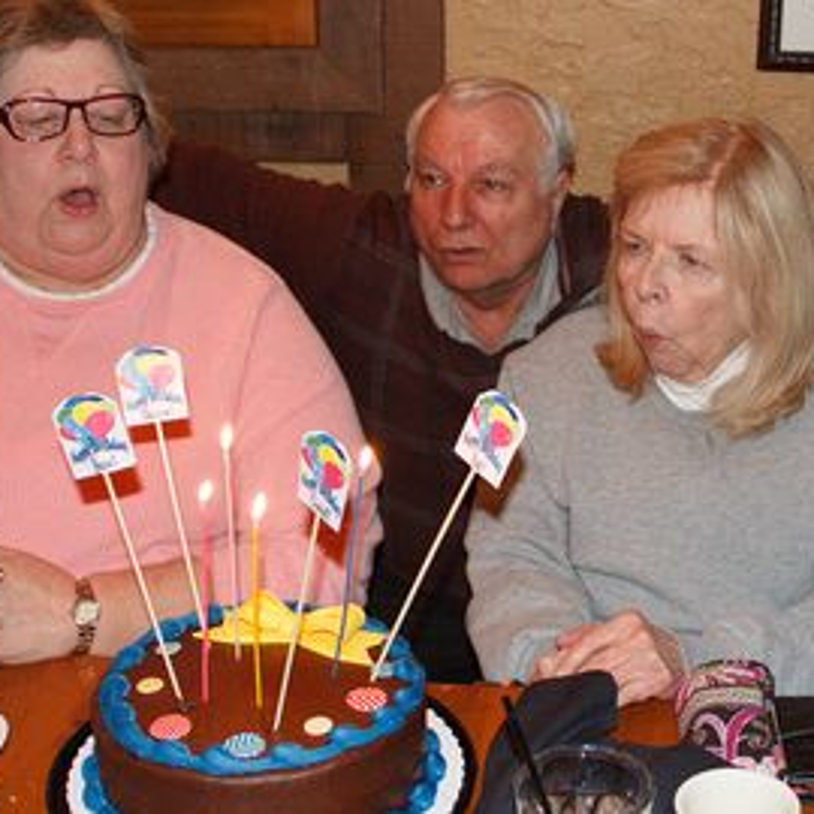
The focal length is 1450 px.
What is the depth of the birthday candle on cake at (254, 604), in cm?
146.2
